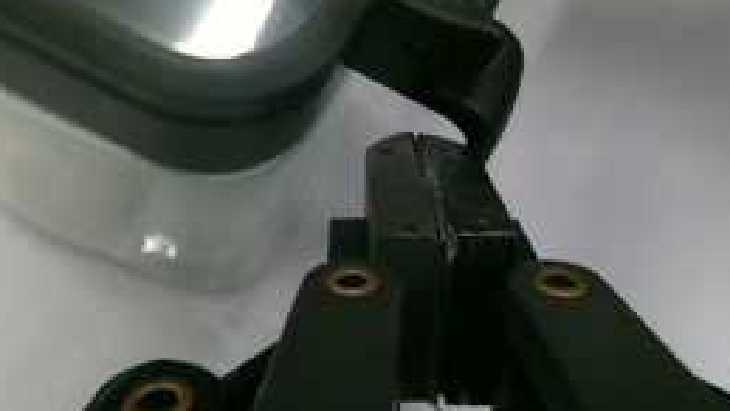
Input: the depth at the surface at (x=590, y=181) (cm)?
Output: 17.6 centimeters
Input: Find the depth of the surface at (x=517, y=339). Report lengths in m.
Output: 0.070 meters
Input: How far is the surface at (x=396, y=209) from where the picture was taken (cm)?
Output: 8.5 centimeters
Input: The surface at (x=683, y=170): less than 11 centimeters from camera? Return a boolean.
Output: False
